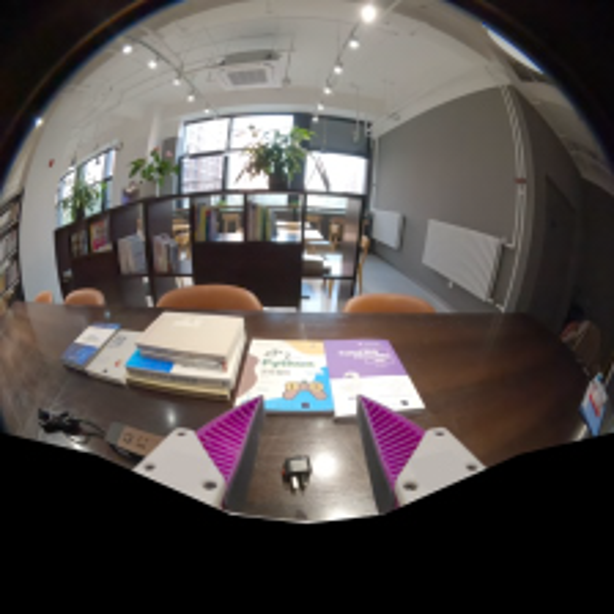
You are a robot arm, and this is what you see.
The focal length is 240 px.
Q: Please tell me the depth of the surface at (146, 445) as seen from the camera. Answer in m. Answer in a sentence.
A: Measured from the camera, the surface at (146, 445) is 0.276m away.
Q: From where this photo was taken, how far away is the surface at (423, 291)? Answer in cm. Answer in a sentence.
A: The surface at (423, 291) lies at roughly 359.4cm from the camera.
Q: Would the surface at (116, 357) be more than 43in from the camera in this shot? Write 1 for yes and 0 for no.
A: 0
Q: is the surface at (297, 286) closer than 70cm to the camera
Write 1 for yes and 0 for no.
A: 0
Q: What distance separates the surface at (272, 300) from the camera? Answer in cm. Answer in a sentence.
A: Along the camera's viewing axis, the surface at (272, 300) is 167.8cm out.
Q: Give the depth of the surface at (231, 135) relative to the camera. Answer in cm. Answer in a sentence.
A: Relative to the camera, the surface at (231, 135) sits at a depth of 482.2cm.
